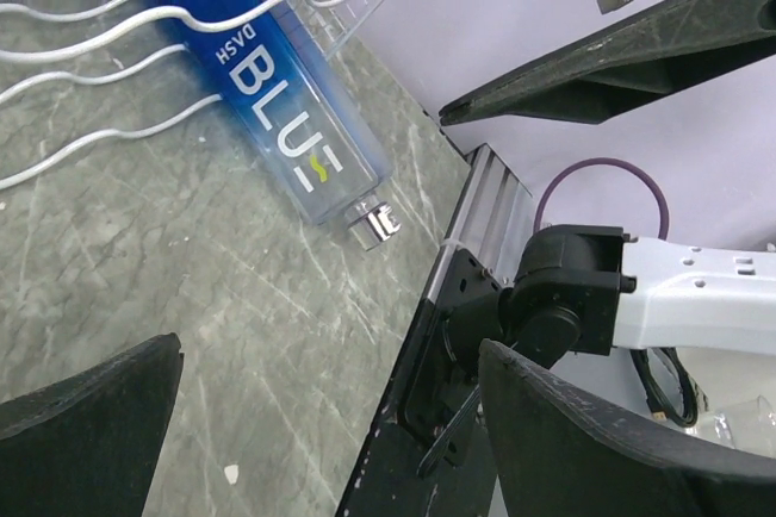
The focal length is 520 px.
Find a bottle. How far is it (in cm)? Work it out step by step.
Pixel: (267, 72)
Endpoints: (256, 143), (339, 81)
Apparent span = √((339 − 256)² + (143 − 81)²) = 104 px
Physical span ≈ 7.1 cm
Distance = focal length × physical span ÷ apparent span = 520 × 7.1 ÷ 104 = 35.5 cm
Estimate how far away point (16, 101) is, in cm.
27.6
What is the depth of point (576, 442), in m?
0.085
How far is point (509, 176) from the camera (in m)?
0.629
